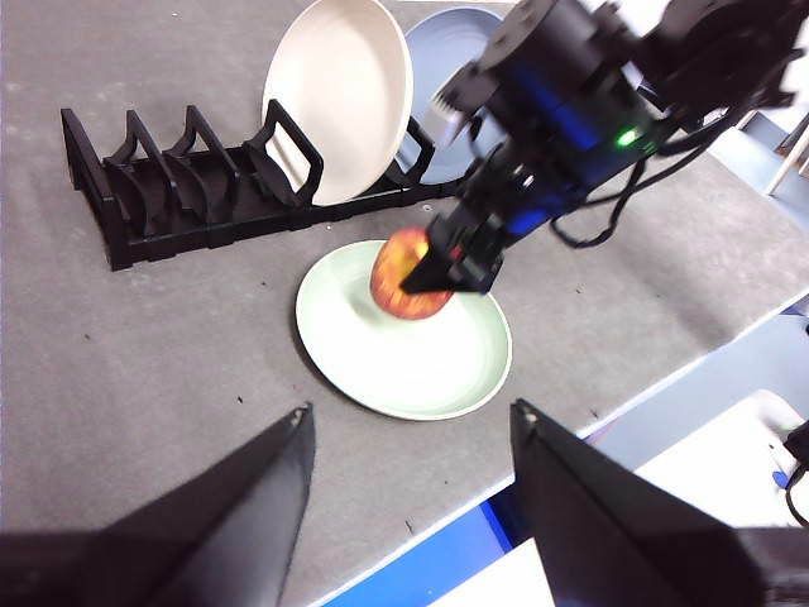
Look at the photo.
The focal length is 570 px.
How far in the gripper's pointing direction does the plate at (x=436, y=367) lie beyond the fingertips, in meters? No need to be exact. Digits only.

0.36

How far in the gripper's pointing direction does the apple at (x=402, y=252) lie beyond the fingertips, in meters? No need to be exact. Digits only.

0.35

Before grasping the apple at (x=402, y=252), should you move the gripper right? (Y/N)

N

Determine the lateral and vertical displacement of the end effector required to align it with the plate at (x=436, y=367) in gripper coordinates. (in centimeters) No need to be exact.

2 to the right, then 16 down

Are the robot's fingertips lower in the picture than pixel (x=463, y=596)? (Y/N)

N

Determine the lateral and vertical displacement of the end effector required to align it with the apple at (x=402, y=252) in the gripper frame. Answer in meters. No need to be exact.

0.01 to the left, then 0.05 down

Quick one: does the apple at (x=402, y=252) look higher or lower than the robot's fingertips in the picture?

higher

